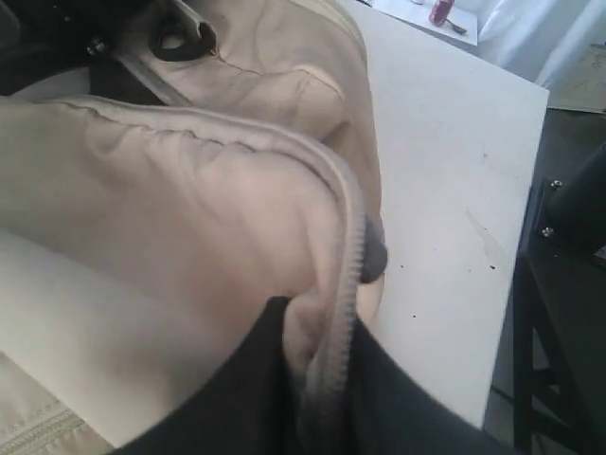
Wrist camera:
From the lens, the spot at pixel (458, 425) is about 6.7 centimeters away.
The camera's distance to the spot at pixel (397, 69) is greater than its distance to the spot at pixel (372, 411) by 54.1 centimeters.
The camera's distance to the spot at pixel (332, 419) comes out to 9.0 centimeters.
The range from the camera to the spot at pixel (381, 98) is 55.6 centimeters.
